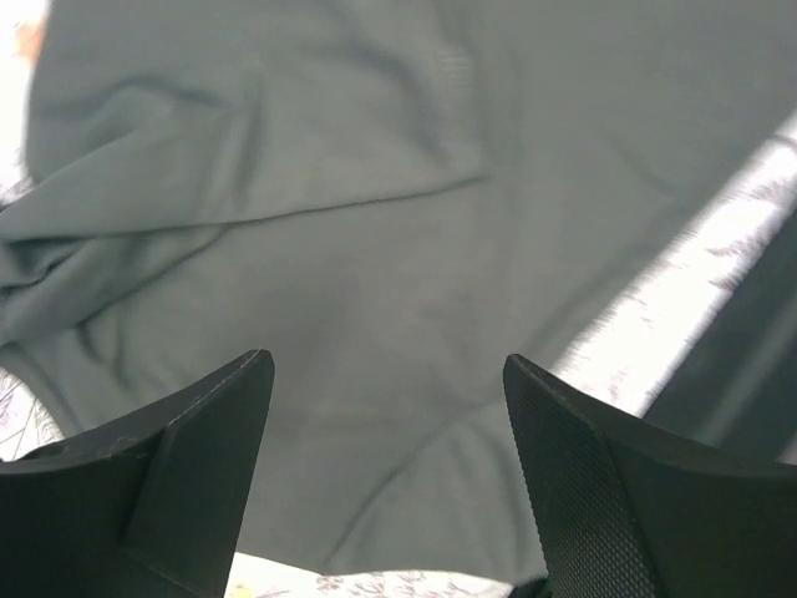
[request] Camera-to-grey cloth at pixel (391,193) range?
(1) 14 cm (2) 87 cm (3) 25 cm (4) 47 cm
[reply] 3
